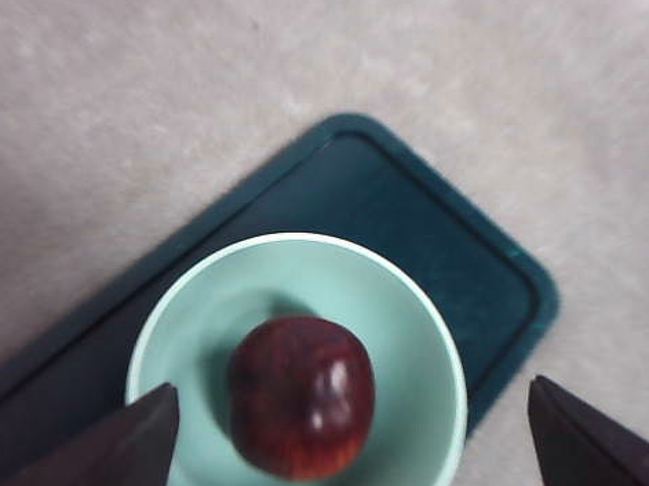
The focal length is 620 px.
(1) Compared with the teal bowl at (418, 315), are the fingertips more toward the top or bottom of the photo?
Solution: Bottom.
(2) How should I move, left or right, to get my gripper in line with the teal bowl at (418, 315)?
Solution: Right.
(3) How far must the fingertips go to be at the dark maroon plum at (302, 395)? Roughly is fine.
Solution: About 11 cm.
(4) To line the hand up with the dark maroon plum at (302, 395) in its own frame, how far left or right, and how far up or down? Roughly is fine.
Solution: 2 cm to the left, 6 cm down.
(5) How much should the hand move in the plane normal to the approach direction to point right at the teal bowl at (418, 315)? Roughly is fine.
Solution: 2 cm to the right, 5 cm down.
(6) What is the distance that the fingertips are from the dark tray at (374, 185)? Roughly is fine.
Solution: About 22 cm.
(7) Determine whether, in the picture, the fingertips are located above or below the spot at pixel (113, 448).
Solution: Above.
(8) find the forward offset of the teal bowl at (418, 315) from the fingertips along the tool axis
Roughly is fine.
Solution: About 13 cm.
